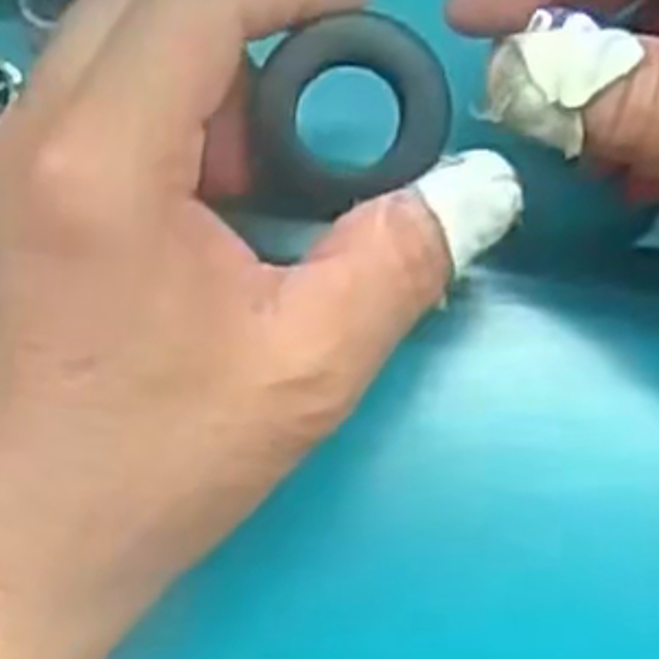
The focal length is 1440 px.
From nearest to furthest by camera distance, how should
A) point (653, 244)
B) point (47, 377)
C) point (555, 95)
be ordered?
point (47, 377) → point (555, 95) → point (653, 244)

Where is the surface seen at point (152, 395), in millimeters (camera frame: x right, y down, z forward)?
(-30, 11, 245)

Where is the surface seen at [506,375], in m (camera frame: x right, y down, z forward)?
(0.043, 0.011, 0.350)

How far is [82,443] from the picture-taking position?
9.60 inches

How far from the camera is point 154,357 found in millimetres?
243

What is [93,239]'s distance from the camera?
9.44 inches

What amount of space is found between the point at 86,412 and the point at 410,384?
125 millimetres

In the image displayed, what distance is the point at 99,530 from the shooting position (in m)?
0.25

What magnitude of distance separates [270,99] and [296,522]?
111mm

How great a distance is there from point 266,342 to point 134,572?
0.05 metres

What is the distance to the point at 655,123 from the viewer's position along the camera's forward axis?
0.26 m

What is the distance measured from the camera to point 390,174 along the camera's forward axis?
28.1 cm

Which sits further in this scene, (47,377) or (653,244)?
(653,244)

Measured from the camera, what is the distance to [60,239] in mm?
240

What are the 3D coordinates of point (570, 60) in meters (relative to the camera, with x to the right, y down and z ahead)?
(0.044, -0.050, 0.270)

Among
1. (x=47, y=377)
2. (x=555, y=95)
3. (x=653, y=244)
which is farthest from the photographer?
(x=653, y=244)

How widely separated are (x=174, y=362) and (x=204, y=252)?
2.0 centimetres

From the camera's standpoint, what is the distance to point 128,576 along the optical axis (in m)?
0.25

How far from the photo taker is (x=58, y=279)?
0.789ft

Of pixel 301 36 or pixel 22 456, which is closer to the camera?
pixel 22 456

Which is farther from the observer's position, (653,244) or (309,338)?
(653,244)

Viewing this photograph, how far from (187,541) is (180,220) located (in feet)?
0.19

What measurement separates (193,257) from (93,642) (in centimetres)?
7.1
